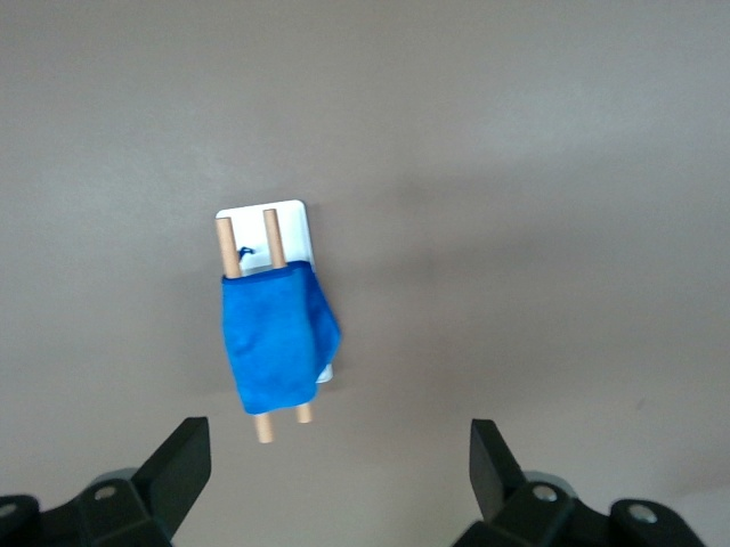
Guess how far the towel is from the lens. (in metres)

approximately 0.447 metres

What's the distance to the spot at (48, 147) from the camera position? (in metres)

approximately 0.508 metres

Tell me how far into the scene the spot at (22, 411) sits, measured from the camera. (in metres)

approximately 0.566 metres

